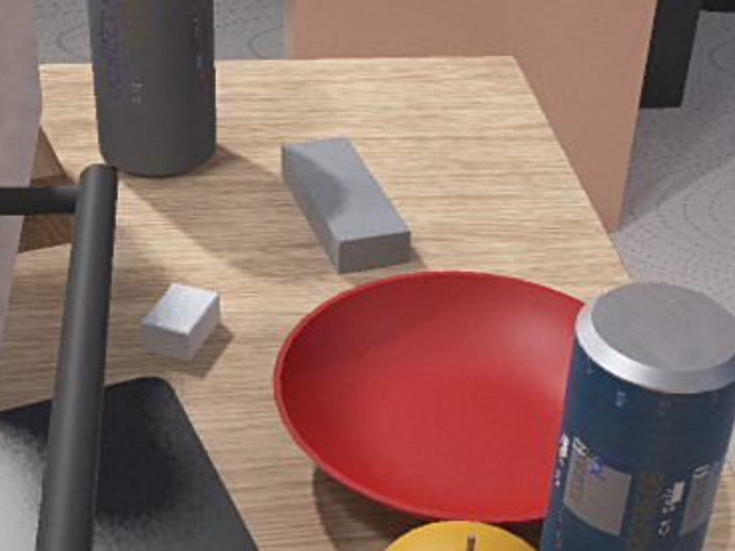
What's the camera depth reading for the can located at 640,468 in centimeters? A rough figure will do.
Close to 40 cm.

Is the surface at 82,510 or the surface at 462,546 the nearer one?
The surface at 82,510 is nearer the lens.

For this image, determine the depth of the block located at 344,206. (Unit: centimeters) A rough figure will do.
67 cm or so.

